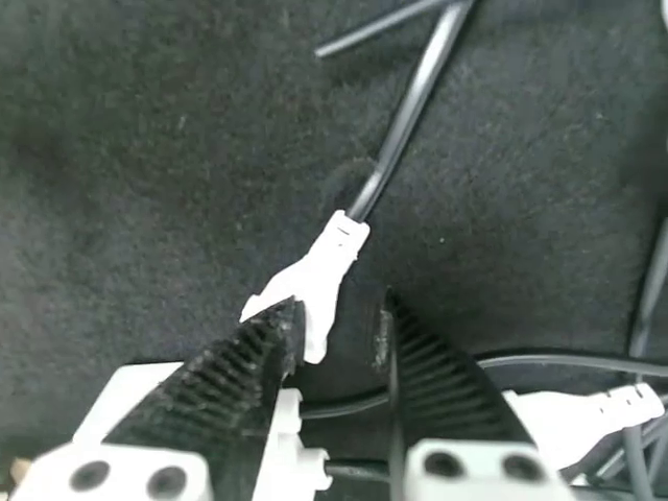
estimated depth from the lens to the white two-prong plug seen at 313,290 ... 5 inches.
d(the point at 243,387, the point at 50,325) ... 3 inches.
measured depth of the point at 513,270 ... 5 inches.
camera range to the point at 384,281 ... 5 inches.
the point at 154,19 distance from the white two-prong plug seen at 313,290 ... 3 inches.
